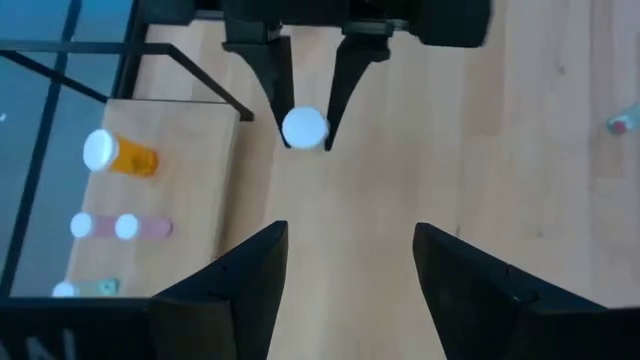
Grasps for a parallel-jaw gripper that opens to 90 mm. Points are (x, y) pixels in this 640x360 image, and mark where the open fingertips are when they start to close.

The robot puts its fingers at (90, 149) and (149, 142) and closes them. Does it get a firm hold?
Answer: Yes

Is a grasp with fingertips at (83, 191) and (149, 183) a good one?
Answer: No

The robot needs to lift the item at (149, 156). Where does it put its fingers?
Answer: [[108, 183], [129, 129]]

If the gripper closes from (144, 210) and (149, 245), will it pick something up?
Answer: Yes

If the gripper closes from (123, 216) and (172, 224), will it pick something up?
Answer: Yes

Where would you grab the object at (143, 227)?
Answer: [[143, 249], [148, 207]]

